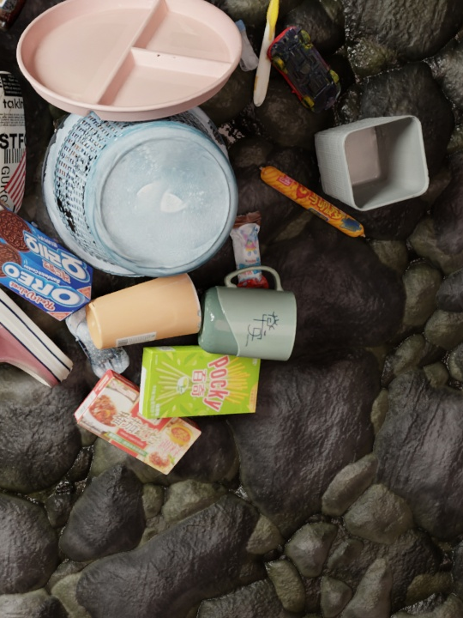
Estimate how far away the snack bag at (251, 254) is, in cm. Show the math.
Endpoints: (244, 214), (252, 287)
Real size: about 9.0 cm
Size in pixels = sqrt((252 - 244)^2 + (287 - 214)^2) = 73 px
Focal length: about 790 px
Distance = focal length * real size / size in pixels = 790 * 9.0 / 73 = 97.4 cm
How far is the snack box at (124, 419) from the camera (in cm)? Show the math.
Endpoints: (89, 393), (182, 456)
Real size: about 14.2 cm
Size in pixels = sqrt((182 - 89)^2 + (456 - 393)^2) = 112 px
Distance = focal length * real size / size in pixels = 790 * 14.2 / 112 = 100.2 cm
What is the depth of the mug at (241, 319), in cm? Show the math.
Endpoints: (202, 314), (296, 314)
Real size: about 11.4 cm
Size in pixels = 296 - 202 = 94 px
Distance = focal length * real size / size in pixels = 790 * 11.4 / 94 = 95.8 cm
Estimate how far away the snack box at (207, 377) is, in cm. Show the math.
Endpoints: (141, 381), (258, 381)
Real size: about 14.7 cm
Size in pixels = 258 - 141 = 117 px
Distance = focal length * real size / size in pixels = 790 * 14.7 / 117 = 99.3 cm
